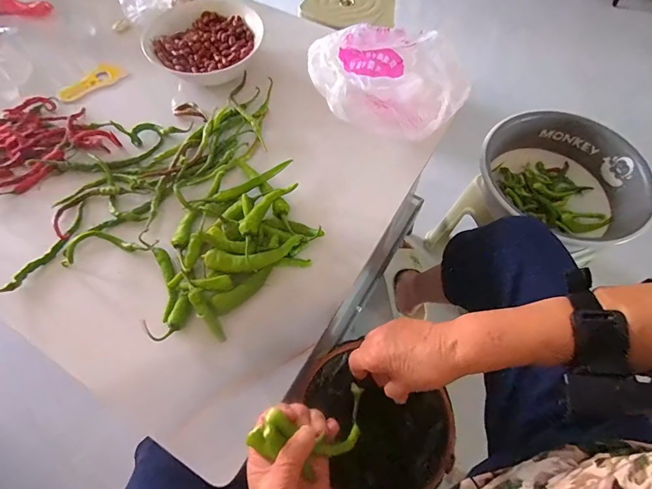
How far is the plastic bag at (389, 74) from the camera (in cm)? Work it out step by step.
Edge pixels: (311, 82), (468, 82)
Real span ≈ 23.7 cm
Span in pixels = 468 - 311 = 157 px
Focal length ≈ 370 px
Depth = focal length * real span / span in pixels = 370 * 23.7 / 157 = 55.9 cm
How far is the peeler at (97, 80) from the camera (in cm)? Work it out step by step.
Edge pixels: (58, 98), (121, 67)
Real span ≈ 12.4 cm
Span in pixels = sqrt((121 - 58)^2 + (98 - 67)^2) = 70 px
Depth = focal length * real span / span in pixels = 370 * 12.4 / 70 = 65.5 cm
